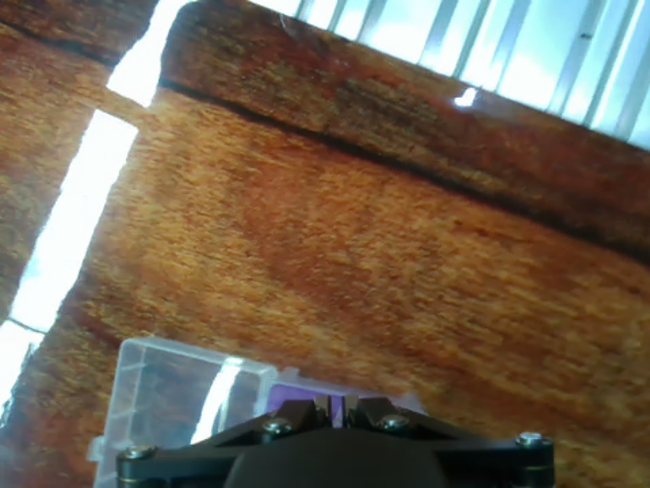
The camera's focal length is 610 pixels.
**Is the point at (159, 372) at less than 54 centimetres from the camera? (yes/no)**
yes

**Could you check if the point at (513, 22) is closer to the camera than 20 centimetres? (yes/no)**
no

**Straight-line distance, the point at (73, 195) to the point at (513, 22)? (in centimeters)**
27.0 centimetres

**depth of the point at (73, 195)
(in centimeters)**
35.9 centimetres

